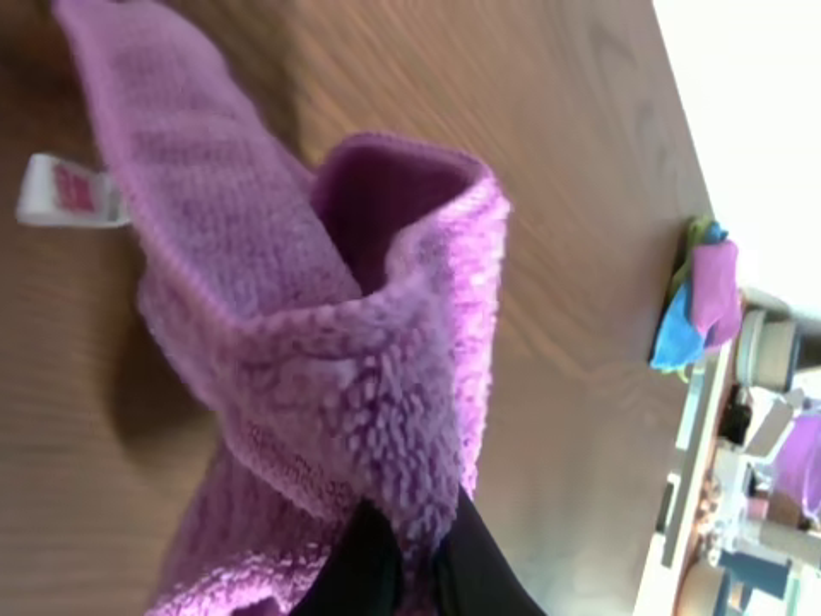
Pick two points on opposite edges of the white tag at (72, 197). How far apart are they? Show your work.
Real size: about 1.8 cm
Edges: (72, 226), (74, 163)
Apparent size = sqrt((74 - 72)^2 + (226 - 163)^2) = 63 px
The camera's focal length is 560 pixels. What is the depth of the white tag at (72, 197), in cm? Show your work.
Distance = focal length * real size / apparent size = 560 * 1.8 / 63 = 16.0 cm
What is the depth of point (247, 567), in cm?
10.8
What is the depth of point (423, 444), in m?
0.081
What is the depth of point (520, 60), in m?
0.334
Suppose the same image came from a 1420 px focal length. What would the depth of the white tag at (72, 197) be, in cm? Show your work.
Distance = focal length * real size / apparent size = 1420 * 1.8 / 63 = 40.6 cm
